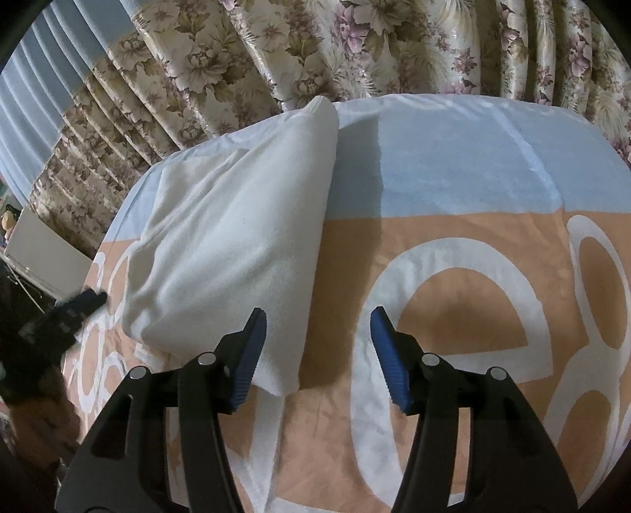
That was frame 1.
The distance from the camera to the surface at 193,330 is 16cm.
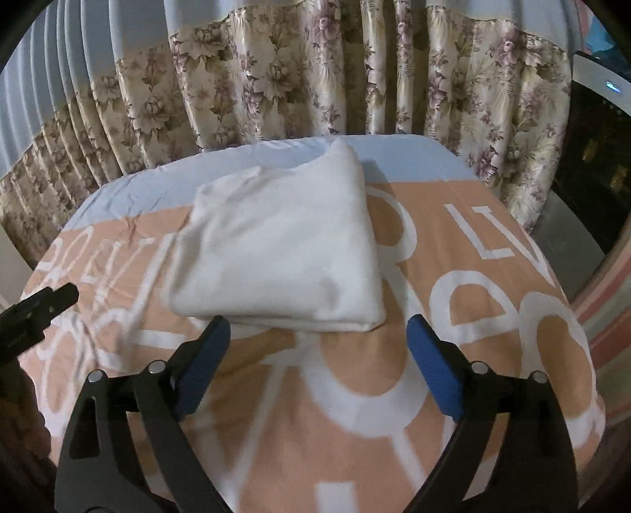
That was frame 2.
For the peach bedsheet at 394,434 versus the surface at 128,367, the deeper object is the surface at 128,367.
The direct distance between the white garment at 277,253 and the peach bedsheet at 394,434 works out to 18cm.
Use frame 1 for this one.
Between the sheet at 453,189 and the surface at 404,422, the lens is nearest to the surface at 404,422.
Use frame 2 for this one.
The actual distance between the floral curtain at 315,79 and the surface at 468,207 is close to 53cm.
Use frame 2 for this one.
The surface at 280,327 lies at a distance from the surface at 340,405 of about 9cm.
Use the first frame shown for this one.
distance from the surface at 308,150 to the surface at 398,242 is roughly 11cm
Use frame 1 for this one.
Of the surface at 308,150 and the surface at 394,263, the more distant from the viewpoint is the surface at 308,150.
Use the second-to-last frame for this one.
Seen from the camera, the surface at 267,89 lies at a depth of 56cm.
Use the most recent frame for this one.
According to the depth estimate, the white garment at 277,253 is 22cm from the camera.
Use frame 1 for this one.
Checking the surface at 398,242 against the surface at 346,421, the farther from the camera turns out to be the surface at 398,242.
